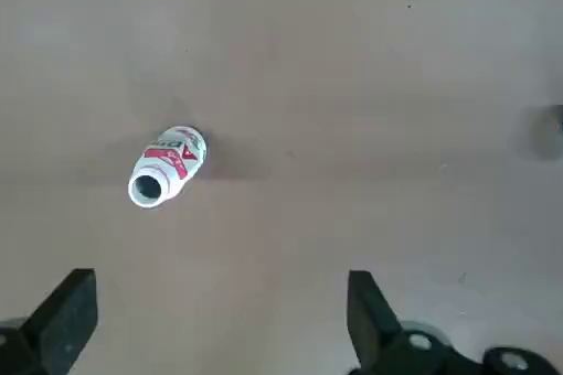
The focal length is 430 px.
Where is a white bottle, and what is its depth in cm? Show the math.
Position in the image: (171, 161)
Opposite edges: (147, 148), (184, 185)
Size in the image = √((184 - 147)² + (185 - 148)²) = 52 px
Physical size ≈ 5.7 cm
Distance from the camera = focal length · physical size / size in the image = 430 · 5.7 / 52 = 47.1 cm
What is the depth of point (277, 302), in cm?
64.3
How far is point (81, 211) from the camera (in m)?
0.63
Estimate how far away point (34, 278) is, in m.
0.65
